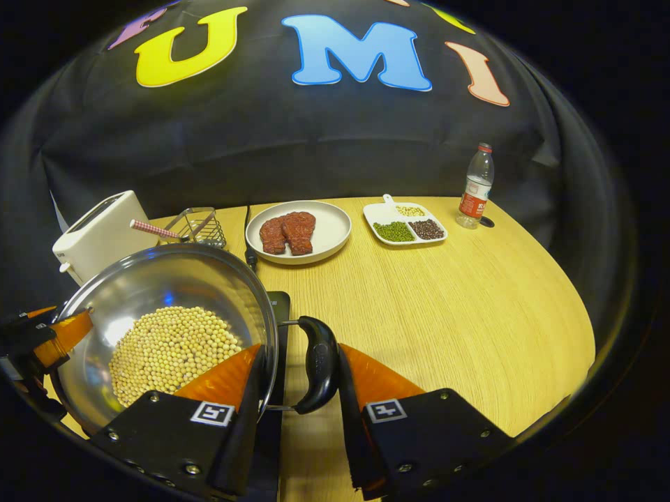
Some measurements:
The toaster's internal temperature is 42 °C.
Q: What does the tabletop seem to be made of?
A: Light wood
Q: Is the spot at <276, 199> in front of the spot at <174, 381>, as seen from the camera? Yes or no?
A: no
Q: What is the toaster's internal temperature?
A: The toaster's internal temperature is 42 °C.
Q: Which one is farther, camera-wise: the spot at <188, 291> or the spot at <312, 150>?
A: the spot at <312, 150>
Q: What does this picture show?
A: A wide-angle view shows gripper fingers holding the black handle of a metal pot of round, pale yellow beans, over a wooden table with a plate of reddish-brown meat-like pieces, a divided dish, a bottle and a toaster.
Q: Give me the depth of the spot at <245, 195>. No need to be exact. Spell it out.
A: fifty-five centimetres
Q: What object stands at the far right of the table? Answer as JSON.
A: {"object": "bottle"}
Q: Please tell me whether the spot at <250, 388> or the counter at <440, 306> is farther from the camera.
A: the counter at <440, 306>
